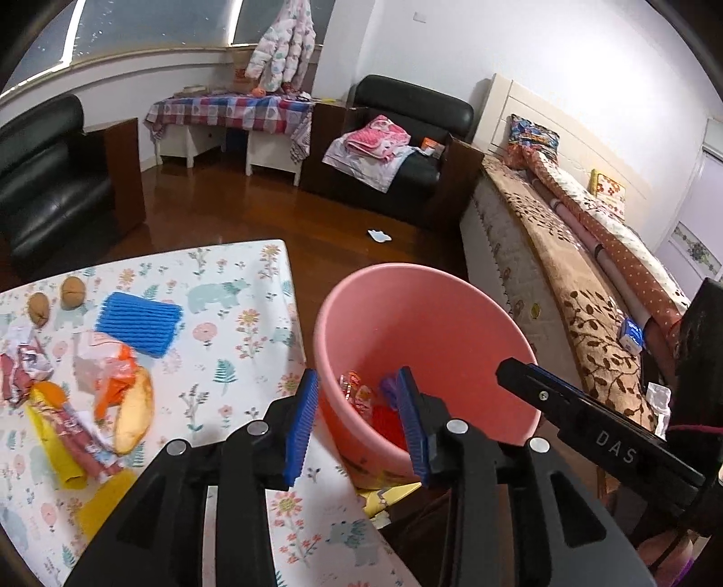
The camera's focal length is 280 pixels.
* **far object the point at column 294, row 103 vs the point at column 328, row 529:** The point at column 294, row 103
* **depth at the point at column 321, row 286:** 1016 millimetres
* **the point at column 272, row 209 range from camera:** 1328 millimetres
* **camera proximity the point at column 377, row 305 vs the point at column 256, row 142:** The point at column 377, row 305
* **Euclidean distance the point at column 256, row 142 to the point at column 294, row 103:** 359 millimetres
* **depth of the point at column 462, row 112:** 1409 millimetres
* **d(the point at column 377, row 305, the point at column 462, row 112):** 1804 millimetres
